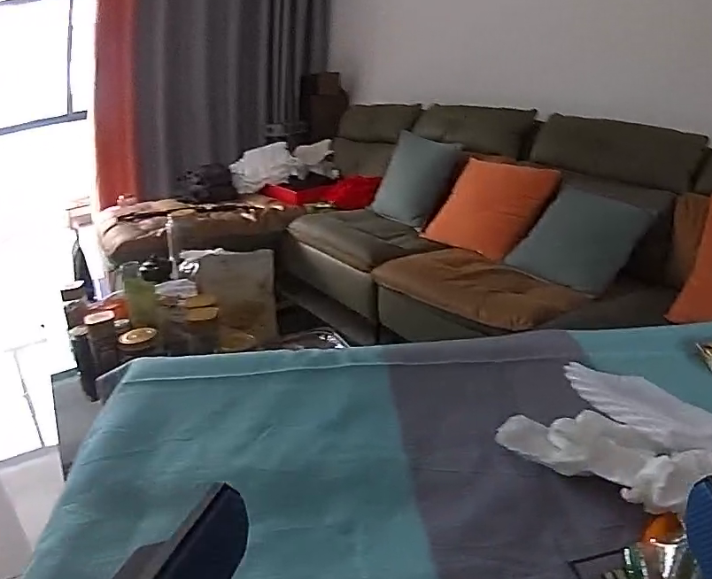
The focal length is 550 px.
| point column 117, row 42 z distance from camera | 304.6 centimeters |
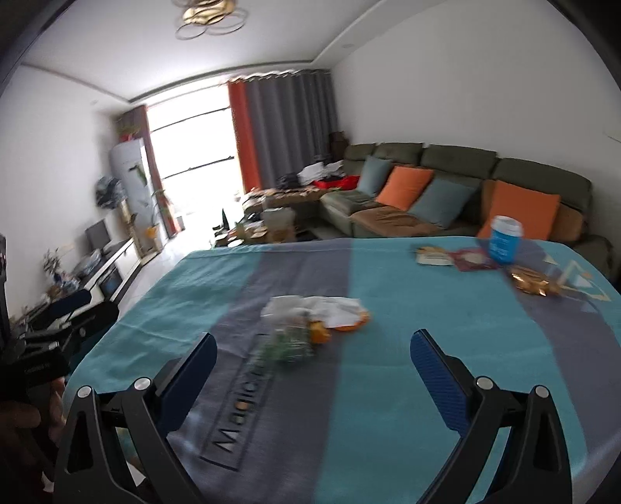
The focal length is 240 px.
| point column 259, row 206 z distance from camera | 228.1 centimeters |
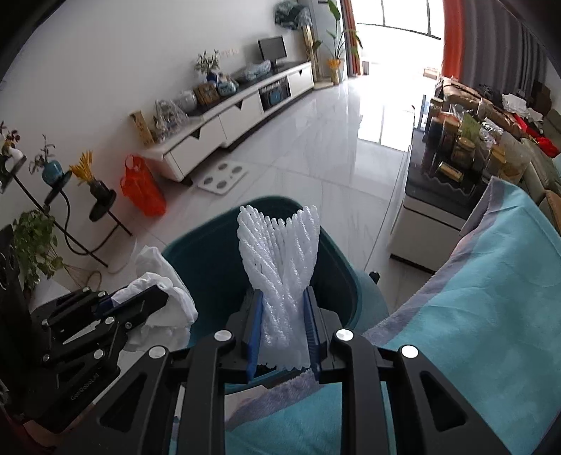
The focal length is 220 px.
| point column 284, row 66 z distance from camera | 191.8 centimeters |
